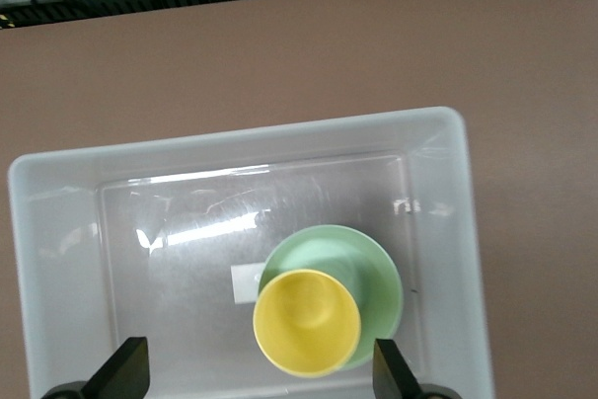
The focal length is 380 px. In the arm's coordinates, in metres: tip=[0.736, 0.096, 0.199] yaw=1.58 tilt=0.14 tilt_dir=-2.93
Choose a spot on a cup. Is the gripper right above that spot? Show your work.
Cup: at (307, 321)
Where the gripper would land: (279, 302)
Error right in the image ≈ 0.023 m
Error up in the image ≈ -0.018 m
Image right, in the arm's axes = (cos(yaw), sin(yaw)) = (cos(1.58), sin(1.58)) = (-0.009, 1.000)
Image up, in the arm's axes = (-sin(yaw), cos(yaw)) = (-1.000, -0.009)
Move = error right × image right + error up × image up = 0.023 × (-0.009, 1.000) + (-0.018) × (-1.000, -0.009) = (0.018, 0.023) m
Goal = tip + move = (0.736, 0.096) + (0.018, 0.023) = (0.754, 0.119) m
Length of the move = √(0.018² + 0.023²) = 0.029 m
Lined up (within 0.02 m)? 0.029 ≥ 0.02, so no
